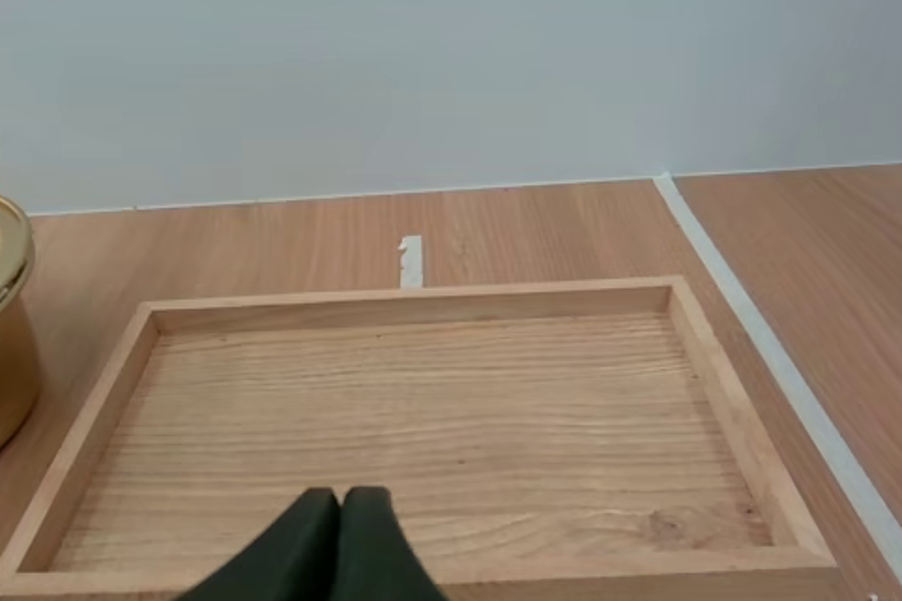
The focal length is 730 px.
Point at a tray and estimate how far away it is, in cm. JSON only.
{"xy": [564, 437], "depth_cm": 28.3}
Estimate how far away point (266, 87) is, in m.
0.43
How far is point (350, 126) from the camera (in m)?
0.45
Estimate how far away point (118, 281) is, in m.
0.41
